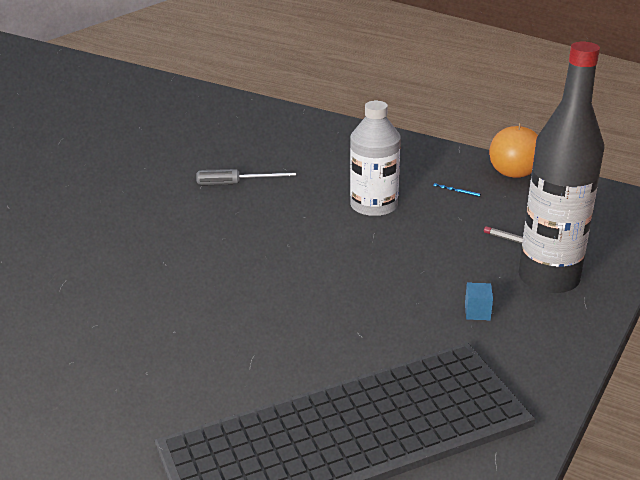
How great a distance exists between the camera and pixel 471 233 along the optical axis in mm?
1192

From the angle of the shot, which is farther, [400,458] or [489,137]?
[489,137]

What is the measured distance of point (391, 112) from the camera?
123.26 inches

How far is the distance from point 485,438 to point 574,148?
33.6 centimetres

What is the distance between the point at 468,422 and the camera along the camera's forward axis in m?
0.878

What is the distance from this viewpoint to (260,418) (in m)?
0.888

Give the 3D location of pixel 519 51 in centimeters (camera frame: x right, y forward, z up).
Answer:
(81.0, 358.5, 76.6)

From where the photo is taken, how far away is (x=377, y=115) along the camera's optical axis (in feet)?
3.836

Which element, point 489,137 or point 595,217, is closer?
point 595,217

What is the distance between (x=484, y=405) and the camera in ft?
2.943

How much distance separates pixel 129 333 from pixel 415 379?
338 mm

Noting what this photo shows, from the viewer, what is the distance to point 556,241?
3.406ft

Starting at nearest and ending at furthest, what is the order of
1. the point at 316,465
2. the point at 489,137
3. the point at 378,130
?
the point at 316,465, the point at 378,130, the point at 489,137

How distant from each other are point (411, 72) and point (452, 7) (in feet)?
2.204

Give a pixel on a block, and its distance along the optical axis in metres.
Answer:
[478,301], 1.023 metres

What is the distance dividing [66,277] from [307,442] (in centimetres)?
43.4

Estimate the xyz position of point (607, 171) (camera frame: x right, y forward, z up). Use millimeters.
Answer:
(897, 2754, 214)

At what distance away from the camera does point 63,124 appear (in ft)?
4.889
